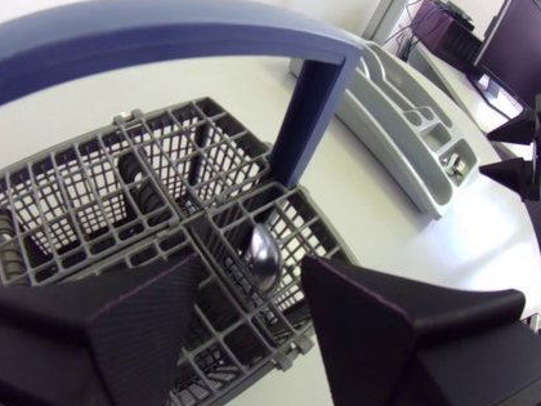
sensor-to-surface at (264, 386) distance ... 201 millimeters
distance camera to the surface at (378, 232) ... 326 millimeters
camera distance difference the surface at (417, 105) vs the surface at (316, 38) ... 471 millimeters
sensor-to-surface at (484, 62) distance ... 800 millimeters
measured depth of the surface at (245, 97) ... 385 millimeters
